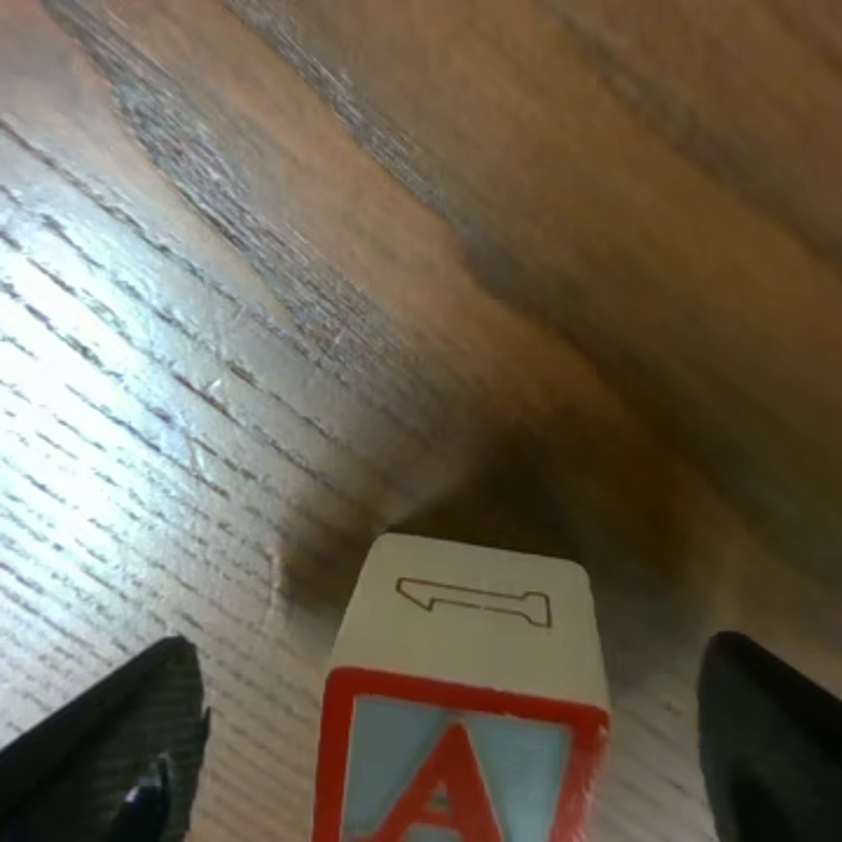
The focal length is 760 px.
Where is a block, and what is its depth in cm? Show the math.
Pixel: (464, 698)
Opposite edges: (326, 688), (606, 688)
Apparent size = 606 - 326 = 280 px
Real size ~ 2.9 cm
Depth = focal length * real size / apparent size = 760 * 2.9 / 280 = 7.9 cm
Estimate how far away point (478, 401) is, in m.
0.097
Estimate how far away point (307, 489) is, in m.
0.103
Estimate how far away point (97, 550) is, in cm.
10.9
